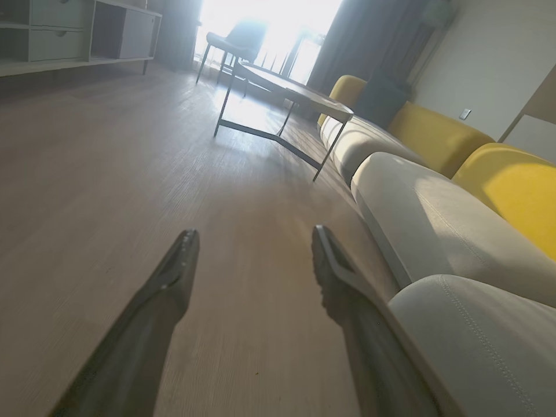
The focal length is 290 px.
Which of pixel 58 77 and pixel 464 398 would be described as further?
pixel 58 77

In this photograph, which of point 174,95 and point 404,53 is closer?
point 174,95

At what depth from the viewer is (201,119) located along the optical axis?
76.18 inches

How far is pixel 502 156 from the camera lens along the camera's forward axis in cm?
153.7

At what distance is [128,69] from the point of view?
2.317 m

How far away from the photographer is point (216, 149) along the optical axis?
161.0 cm

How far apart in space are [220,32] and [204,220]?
2.927 metres

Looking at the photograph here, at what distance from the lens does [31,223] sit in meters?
0.730

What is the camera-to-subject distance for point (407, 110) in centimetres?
256.7

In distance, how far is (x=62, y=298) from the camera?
1.986 ft

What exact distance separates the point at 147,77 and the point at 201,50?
1100mm

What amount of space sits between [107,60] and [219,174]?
113.2cm

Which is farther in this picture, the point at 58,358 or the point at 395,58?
the point at 395,58

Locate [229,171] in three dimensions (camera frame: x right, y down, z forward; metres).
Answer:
(-0.252, -0.191, 1.441)

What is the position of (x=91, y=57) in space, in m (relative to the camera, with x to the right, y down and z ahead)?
(-1.150, -0.936, 1.628)

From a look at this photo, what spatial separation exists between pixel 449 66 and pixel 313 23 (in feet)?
5.003

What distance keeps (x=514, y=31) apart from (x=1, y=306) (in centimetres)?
332.7

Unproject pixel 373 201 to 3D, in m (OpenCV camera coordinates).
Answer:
(0.476, -0.039, 1.445)

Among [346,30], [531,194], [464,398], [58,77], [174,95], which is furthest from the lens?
[346,30]

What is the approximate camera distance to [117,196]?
95.6cm

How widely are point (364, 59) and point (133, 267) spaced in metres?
3.456

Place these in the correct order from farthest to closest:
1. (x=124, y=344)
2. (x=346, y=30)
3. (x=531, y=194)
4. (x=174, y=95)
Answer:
(x=346, y=30), (x=174, y=95), (x=531, y=194), (x=124, y=344)

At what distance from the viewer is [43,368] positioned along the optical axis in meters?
0.485
